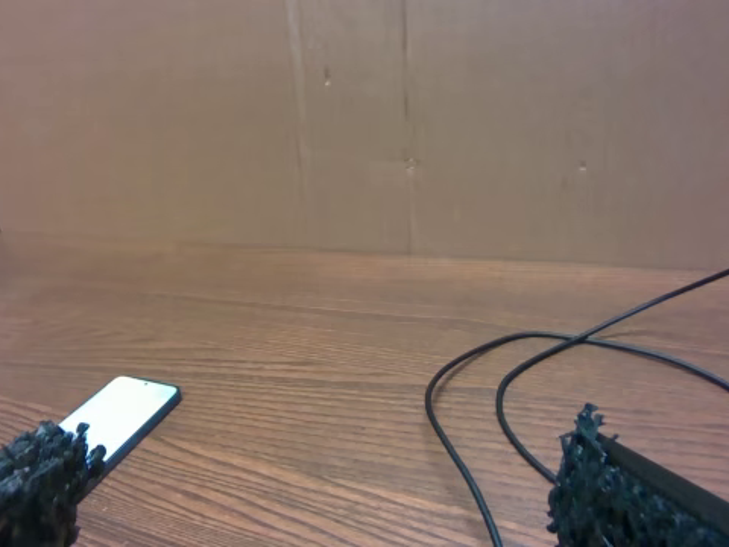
Is it the case that the point at (643, 152) lies farther from the camera than the point at (40, 142)?
(A) Yes (B) No

B

Which of the point at (640, 169) and the point at (260, 406) is at the front, depth-wise?
(A) the point at (260, 406) (B) the point at (640, 169)

A

Which of these two is further from the camera: the point at (375, 365), the point at (230, 34)?
(A) the point at (230, 34) (B) the point at (375, 365)

A

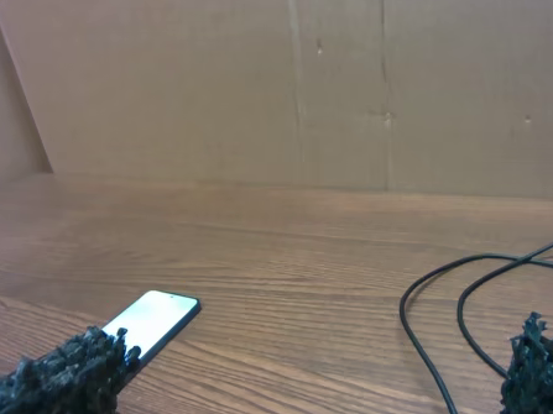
Is it the case that the point at (105, 388) lies farther from the camera than the point at (210, 46)?
(A) No (B) Yes

A

Which of the point at (489, 235) and the point at (510, 347) is at the front, depth-wise?
(A) the point at (489, 235) (B) the point at (510, 347)

B

Which of these two is further from the camera: the point at (66, 56), the point at (384, 350)?
(A) the point at (384, 350) (B) the point at (66, 56)

B

